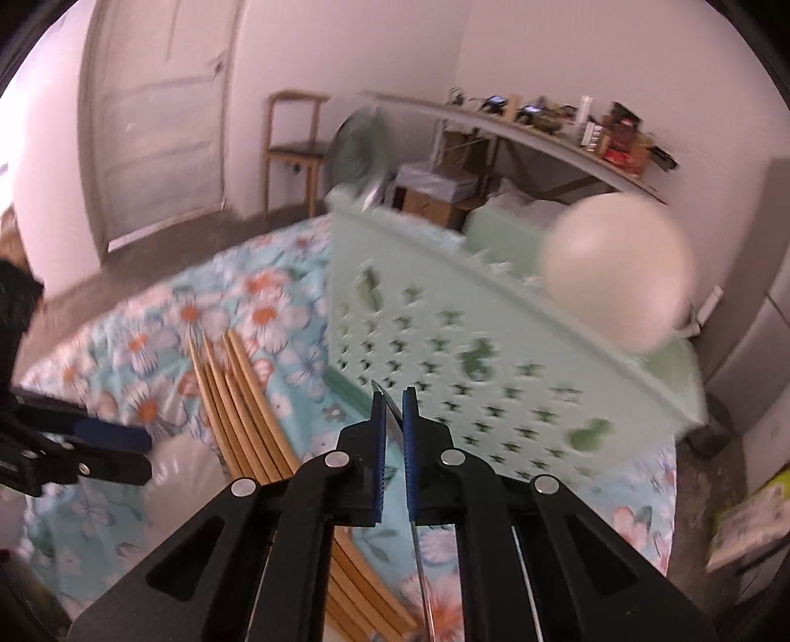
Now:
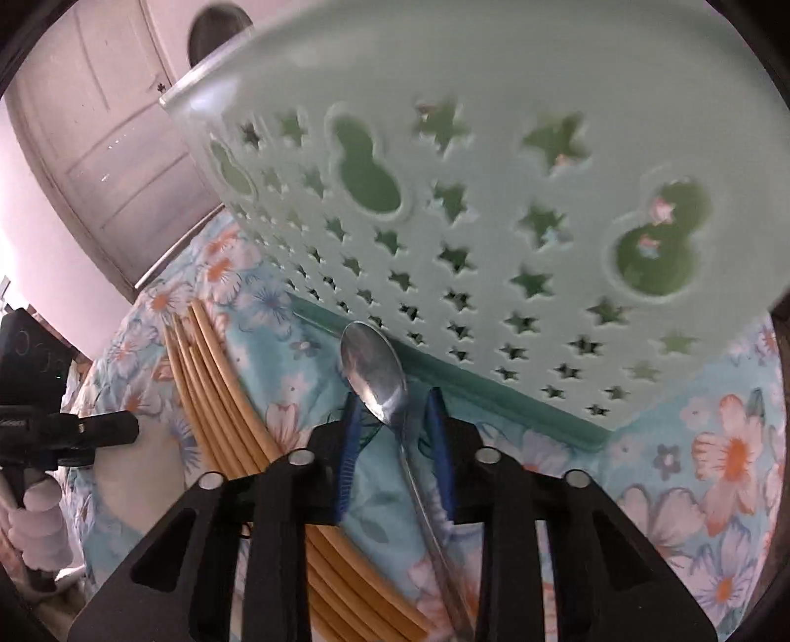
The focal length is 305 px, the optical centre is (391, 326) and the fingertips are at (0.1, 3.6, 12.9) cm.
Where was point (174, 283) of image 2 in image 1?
[208, 302]
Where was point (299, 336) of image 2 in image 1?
[330, 403]
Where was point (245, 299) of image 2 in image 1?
[288, 355]
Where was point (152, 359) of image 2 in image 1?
[175, 368]
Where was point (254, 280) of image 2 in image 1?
[297, 340]
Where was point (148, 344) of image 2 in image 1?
[168, 349]
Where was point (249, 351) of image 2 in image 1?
[290, 403]
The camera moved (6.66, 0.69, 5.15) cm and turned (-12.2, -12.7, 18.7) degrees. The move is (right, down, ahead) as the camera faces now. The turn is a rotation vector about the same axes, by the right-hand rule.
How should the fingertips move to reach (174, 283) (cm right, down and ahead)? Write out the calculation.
Same point in image 1: (208, 302)
Lens distortion: too large to triangulate
Estimated depth ≈ 20.2 cm
Right of the camera ≈ -17.8 cm
Down from the camera ≈ -3.6 cm
Offset = (right, down, depth) - fingertips = (-17.8, -3.6, 20.2) - (0.1, 3.6, 12.9) = (-17.9, -7.2, 7.3) cm
Would closing now pinch that exact spot? no
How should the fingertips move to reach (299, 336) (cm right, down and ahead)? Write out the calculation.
Same point in image 1: (330, 403)
Lens distortion: small
Without the rotation = (330, 403) rotated by (12.2, 12.7, -18.7) degrees = (415, 341)
Shift in x = 415 - 299 = 116 px
Pixels from centre = 415 - 391 = 24 px
Depth = (focal length * move right - pixels from centre * move ahead) / shift = (305 * 6.66 - 24 * 5.15) / 116 = (2031.3 - 123.6) / 116 = 1907.7 / 116 = 16.4 cm
Right of the camera = (x - centre x) * depth / focal length = (299 - 391) * 16.4 / 305 = -4.9 cm
Down from the camera = (y - centre y) * depth / focal length = (336 - 326) * 16.4 / 305 = 0.5 cm
Offset = (right, down, depth) - fingertips = (-4.9, 0.5, 16.4) - (0.1, 3.6, 12.9) = (-5.0, -3.1, 3.5) cm
Would closing now pinch that exact spot? no
